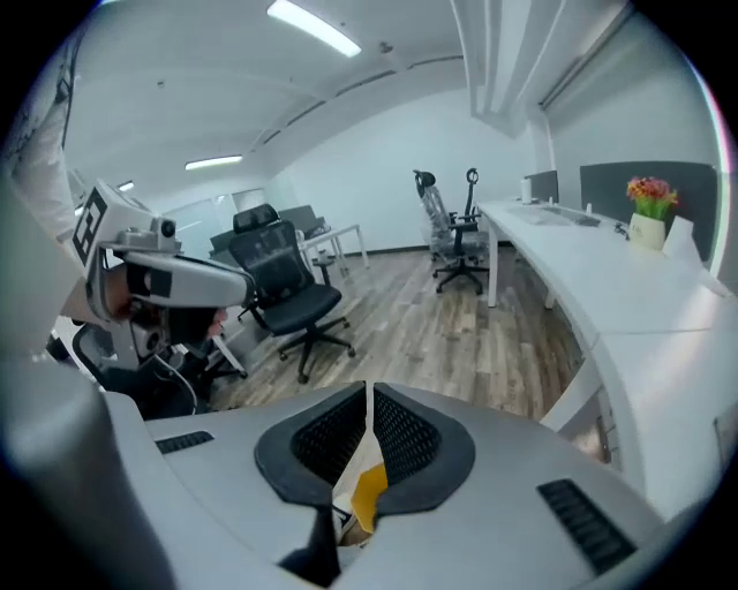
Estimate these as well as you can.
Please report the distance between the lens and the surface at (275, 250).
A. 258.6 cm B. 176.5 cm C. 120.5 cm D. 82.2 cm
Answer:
C.
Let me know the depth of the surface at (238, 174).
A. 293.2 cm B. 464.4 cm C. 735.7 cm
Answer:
A.
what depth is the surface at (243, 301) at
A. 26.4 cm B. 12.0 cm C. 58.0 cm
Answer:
B.
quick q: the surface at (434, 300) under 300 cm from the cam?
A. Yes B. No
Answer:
A.
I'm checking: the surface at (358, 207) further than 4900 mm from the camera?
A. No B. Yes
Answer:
A.
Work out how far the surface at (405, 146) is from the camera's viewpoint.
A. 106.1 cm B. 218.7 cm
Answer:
B.
